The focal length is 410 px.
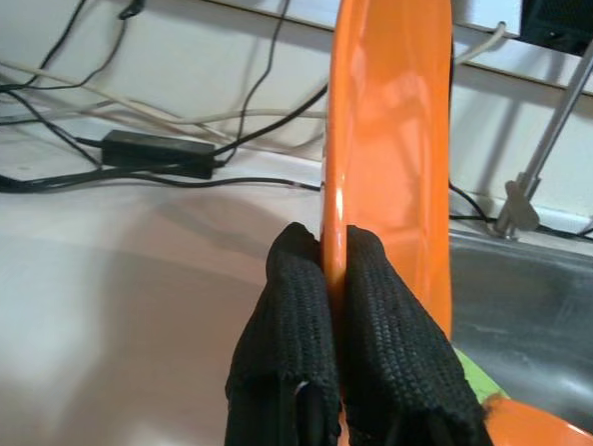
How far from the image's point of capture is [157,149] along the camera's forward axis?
475mm

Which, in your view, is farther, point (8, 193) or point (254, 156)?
point (254, 156)

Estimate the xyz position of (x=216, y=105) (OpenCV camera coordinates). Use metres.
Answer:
(-0.103, -0.151, 0.522)

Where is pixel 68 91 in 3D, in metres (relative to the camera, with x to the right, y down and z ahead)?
(-0.285, -0.164, 0.502)

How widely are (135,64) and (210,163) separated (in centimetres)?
15.6

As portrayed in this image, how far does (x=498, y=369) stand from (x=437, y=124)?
474mm

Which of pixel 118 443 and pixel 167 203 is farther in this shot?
pixel 167 203

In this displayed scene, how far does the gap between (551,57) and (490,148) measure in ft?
0.42

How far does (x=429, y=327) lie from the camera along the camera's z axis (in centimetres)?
6.6

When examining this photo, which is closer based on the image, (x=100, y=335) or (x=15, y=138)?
(x=100, y=335)

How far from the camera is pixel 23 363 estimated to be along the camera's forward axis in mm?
210

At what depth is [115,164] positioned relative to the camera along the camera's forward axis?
47.0 cm

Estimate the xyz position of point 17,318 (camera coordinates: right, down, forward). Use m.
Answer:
(-0.164, 0.056, 0.236)

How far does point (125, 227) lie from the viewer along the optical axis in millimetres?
358

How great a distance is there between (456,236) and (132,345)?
40.9 centimetres

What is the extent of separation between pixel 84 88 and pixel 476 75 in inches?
19.47

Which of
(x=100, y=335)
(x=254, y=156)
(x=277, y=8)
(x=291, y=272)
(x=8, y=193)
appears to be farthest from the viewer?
(x=254, y=156)

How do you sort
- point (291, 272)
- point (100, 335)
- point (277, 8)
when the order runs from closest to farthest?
point (291, 272), point (100, 335), point (277, 8)

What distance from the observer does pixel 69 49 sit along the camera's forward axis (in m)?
0.49

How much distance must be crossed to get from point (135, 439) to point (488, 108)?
0.54 metres

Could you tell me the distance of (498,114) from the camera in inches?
21.33

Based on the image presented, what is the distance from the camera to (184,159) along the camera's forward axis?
1.594 ft

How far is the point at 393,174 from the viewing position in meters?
0.18
